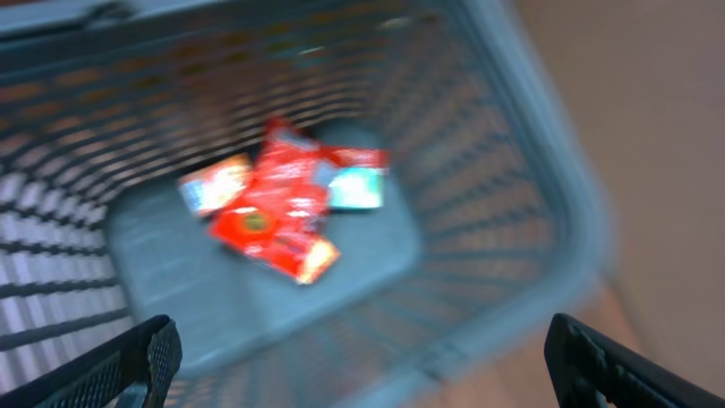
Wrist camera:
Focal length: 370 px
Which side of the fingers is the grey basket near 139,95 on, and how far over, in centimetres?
17.7 centimetres to the left, more or less.

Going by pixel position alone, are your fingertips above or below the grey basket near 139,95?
In the shot, the fingertips are below the grey basket near 139,95.

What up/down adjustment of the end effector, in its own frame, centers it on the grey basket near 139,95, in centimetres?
Move the gripper 2.3 centimetres up.

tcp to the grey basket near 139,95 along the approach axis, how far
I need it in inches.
8.9 inches or so.

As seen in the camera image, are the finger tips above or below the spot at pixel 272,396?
The finger tips appear above the spot at pixel 272,396 in the camera image.

